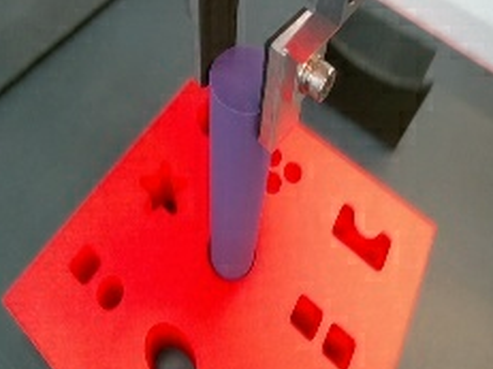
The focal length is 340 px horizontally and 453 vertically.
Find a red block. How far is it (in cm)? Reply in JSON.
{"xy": [310, 342], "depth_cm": 21.9}
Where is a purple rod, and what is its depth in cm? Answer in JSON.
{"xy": [237, 163], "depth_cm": 15.8}
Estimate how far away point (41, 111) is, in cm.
35.5
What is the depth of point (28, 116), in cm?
35.2
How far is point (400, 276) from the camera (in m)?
0.241
